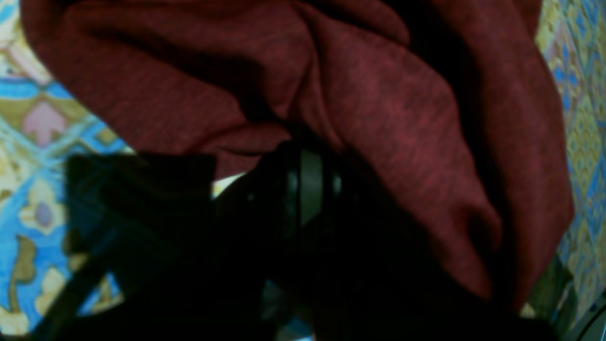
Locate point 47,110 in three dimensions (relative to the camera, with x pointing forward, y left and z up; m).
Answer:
(0.074, 0.070, 0.016)

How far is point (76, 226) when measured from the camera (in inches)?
3.14

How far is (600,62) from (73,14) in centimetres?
47.3

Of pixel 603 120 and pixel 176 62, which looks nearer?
pixel 176 62

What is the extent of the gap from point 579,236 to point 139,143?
437mm

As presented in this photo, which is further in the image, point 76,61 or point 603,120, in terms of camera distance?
point 603,120

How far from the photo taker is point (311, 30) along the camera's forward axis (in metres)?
0.095

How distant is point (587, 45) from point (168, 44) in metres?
0.401

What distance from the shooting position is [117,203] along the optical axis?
0.084 m

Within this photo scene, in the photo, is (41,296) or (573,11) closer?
(41,296)

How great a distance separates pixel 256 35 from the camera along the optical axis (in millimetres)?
89

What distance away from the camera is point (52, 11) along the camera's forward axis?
73 millimetres

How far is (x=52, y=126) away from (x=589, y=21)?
0.442m

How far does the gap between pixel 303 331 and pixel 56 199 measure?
10.6 centimetres

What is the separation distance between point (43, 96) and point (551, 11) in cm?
33.8

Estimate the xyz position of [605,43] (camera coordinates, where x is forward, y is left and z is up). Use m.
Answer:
(0.296, -0.358, 0.151)

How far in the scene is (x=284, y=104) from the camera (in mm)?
98

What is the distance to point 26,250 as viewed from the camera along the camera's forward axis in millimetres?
75

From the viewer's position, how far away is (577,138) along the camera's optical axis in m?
0.270

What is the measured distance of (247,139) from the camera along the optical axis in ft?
0.323

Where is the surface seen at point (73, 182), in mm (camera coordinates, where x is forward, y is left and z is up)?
(79, 67, -4)

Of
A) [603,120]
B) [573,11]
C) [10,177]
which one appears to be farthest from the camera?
[603,120]

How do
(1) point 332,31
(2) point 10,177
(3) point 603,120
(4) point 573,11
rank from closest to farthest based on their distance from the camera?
(2) point 10,177 < (1) point 332,31 < (4) point 573,11 < (3) point 603,120
